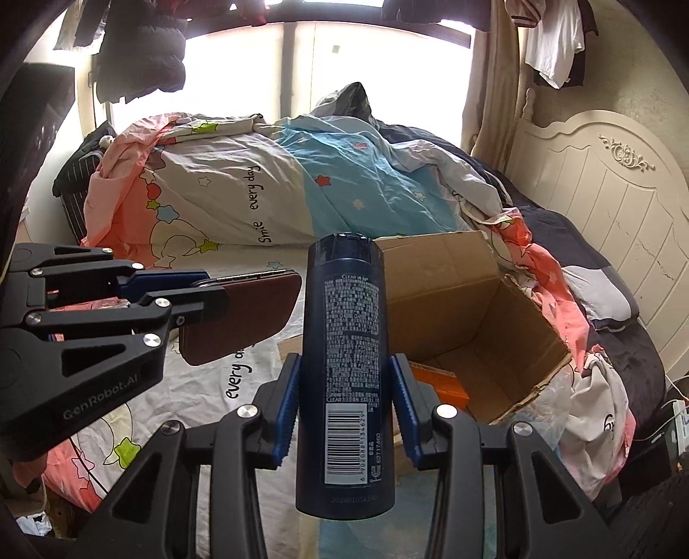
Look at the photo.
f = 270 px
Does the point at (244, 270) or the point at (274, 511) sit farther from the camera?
point at (244, 270)

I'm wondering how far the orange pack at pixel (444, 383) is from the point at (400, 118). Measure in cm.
135.0

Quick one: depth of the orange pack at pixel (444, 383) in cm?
33.1

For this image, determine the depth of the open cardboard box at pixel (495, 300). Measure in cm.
36.4

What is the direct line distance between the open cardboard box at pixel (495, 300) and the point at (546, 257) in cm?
35.4

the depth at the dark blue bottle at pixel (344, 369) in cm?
10.1

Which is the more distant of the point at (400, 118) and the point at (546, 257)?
point at (400, 118)

